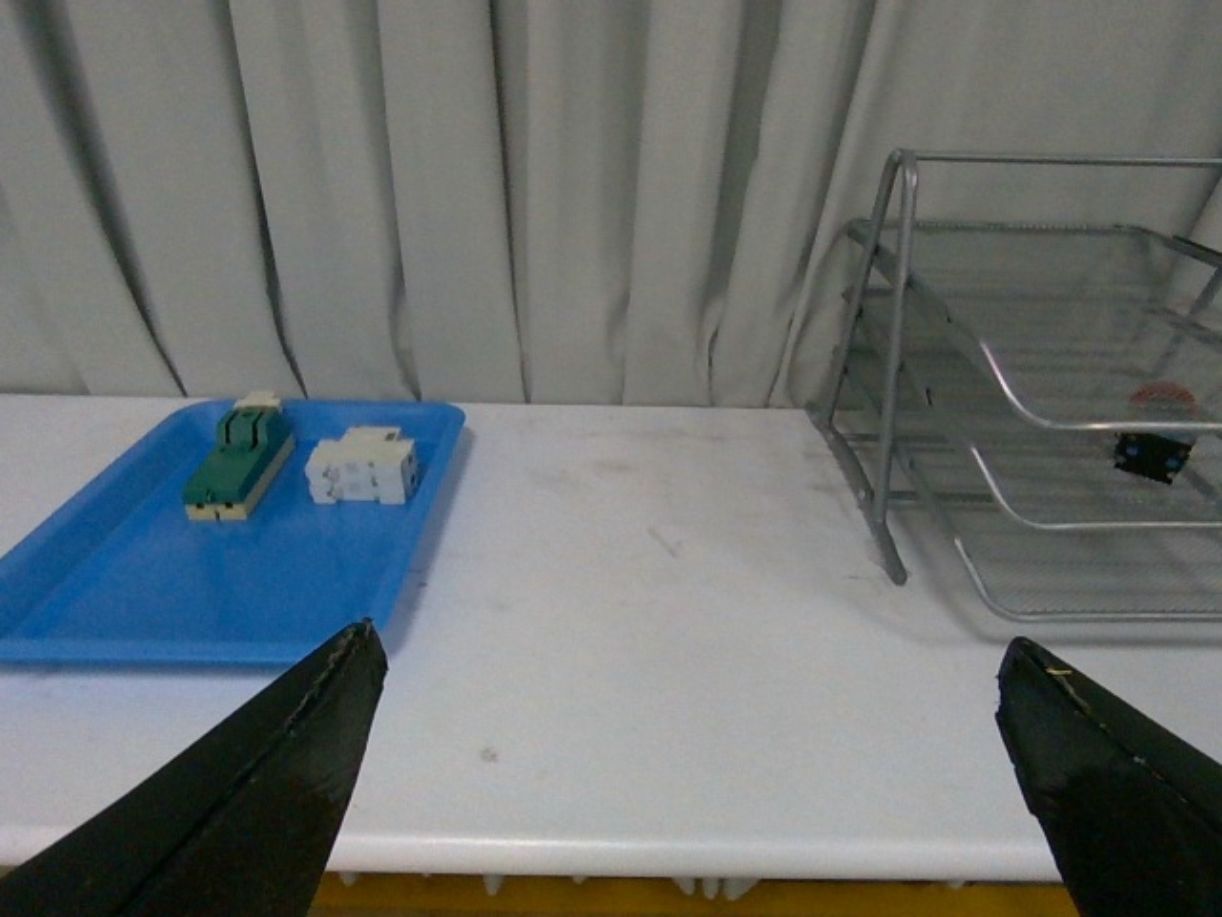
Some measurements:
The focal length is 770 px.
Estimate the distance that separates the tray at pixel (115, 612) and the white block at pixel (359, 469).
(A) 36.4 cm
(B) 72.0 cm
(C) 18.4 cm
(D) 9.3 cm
C
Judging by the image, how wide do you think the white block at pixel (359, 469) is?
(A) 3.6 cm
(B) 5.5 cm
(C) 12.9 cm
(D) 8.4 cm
D
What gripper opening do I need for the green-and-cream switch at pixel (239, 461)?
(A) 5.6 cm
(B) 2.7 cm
A
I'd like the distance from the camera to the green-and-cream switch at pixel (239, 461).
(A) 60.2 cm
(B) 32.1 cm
A
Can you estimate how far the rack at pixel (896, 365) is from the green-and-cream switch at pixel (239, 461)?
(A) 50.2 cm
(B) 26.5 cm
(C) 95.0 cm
A
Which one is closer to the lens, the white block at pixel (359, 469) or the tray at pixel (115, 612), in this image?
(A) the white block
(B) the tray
B
